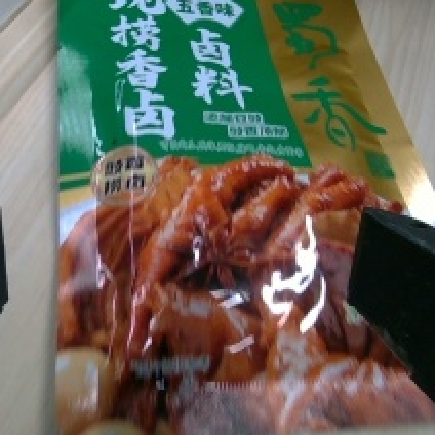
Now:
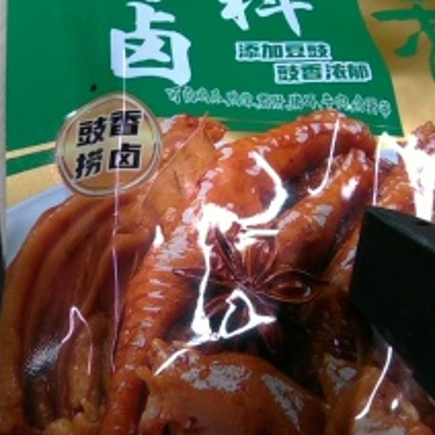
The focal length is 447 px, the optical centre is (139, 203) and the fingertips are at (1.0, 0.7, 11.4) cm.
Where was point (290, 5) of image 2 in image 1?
[238, 88]
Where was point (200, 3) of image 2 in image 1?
[180, 87]
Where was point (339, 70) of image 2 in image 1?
[268, 130]
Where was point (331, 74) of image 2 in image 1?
[263, 133]
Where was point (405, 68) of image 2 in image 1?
[310, 130]
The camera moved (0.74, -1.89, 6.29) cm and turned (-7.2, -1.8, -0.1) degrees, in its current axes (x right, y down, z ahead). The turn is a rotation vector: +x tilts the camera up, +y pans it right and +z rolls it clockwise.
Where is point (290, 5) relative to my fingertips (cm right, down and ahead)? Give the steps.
Same point in image 1: (238, 88)
Lens distortion: small
Without the rotation = (238, 88) rotated by (7.2, 1.8, 0.1) degrees = (258, 25)
Shift in x = 258 - 290 = -32 px
Pixels from centre = 258 - 139 = 119 px
Depth = (focal length * move right - pixels from centre * move ahead) / shift = (447 * 0.74 - 119 * 6.29) / (-32) = (330.78 - 748.51) / (-32) = -417.73 / (-32) = 13.1 cm
Right of the camera = (x - centre x) * depth / focal length = (290 - 139) * 13.1 / 447 = 4.4 cm
Down from the camera = (y - centre y) * depth / focal length = (5 - 203) * 13.1 / 447 = -5.8 cm
Offset = (right, down, depth) - fingertips = (4.4, -5.8, 13.1) - (1.0, 0.7, 11.4) = (3.4, -6.5, 1.7) cm
Between the fingers? no
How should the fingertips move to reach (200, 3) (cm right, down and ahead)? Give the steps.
Same point in image 1: (180, 87)
Lens distortion: small, but the shift is too small to rely on once the turn is undone
Depth by eye: about 12.5 cm
Right of the camera = (x - centre x) * depth / focal length = (200 - 139) * 12.5 / 447 = 1.7 cm
Down from the camera = (y - centre y) * depth / focal length = (3 - 203) * 12.5 / 447 = -5.6 cm
Offset = (right, down, depth) - fingertips = (1.7, -5.6, 12.5) - (1.0, 0.7, 11.4) = (0.7, -6.3, 1.1) cm
Between the fingers? no
